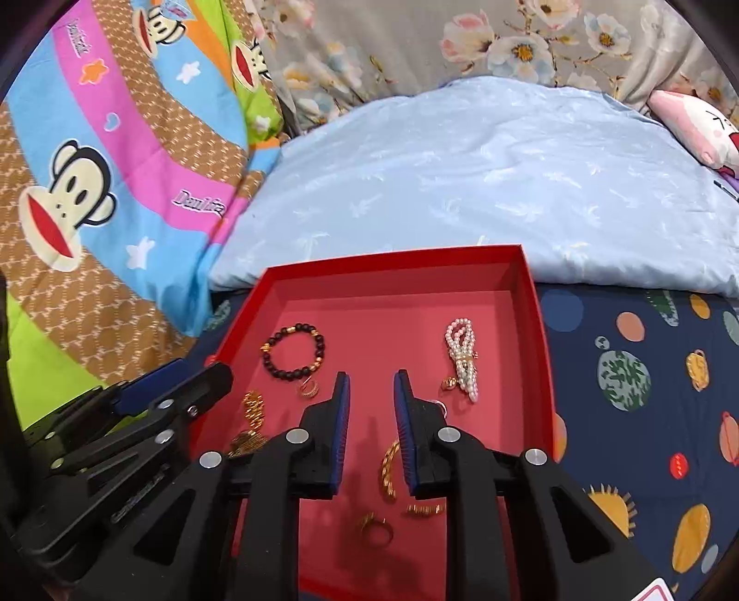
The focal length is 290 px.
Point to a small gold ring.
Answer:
(307, 388)

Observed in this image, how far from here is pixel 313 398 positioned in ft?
0.713

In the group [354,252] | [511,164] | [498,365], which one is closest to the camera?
[498,365]

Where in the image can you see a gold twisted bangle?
(388, 469)

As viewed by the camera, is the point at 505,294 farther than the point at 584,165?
No

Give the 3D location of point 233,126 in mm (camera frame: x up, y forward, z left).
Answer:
(407, 483, 305)

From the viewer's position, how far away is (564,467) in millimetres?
128

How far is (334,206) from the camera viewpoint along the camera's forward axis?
348 millimetres

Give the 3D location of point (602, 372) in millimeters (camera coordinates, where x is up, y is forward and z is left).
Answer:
(-45, 156, -170)

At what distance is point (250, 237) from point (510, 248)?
1.062ft

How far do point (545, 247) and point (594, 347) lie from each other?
0.308 ft

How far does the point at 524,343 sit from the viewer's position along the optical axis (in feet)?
0.606

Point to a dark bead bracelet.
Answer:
(294, 352)

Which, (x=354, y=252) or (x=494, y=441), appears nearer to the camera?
(x=494, y=441)

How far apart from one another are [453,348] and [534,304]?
66mm

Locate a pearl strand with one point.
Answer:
(463, 360)

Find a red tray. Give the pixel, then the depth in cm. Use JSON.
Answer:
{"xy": [531, 295], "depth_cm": 16.8}

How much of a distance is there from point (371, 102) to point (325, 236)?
0.746 m

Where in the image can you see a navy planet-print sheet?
(647, 393)

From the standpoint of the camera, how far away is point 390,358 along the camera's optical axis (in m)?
0.223

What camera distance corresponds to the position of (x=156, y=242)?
0.347 m

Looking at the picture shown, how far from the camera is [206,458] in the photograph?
2.47 inches

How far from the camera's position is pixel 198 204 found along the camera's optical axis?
403mm
